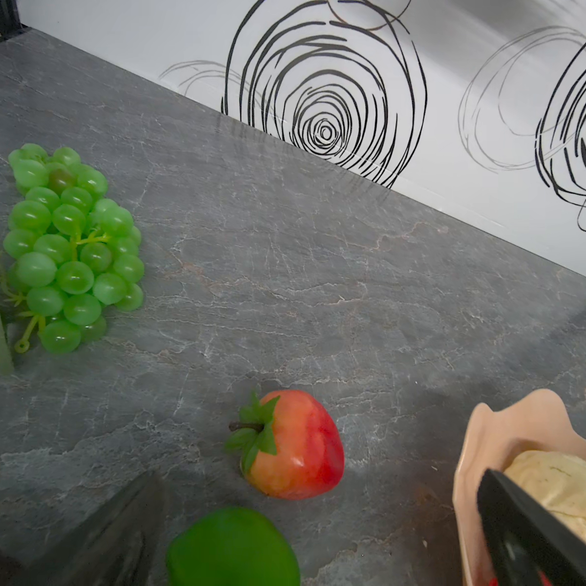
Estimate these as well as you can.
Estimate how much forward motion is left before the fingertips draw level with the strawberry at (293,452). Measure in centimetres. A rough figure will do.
7 centimetres
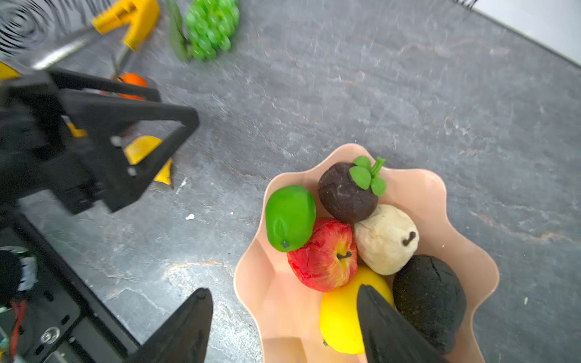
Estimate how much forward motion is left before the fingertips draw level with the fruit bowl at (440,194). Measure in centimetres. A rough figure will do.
13 centimetres
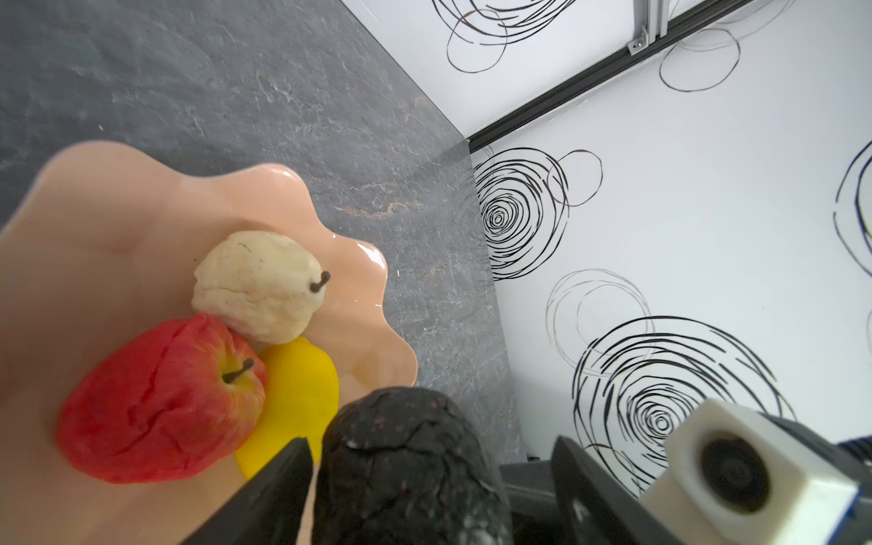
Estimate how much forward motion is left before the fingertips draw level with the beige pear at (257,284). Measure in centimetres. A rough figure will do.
8 centimetres
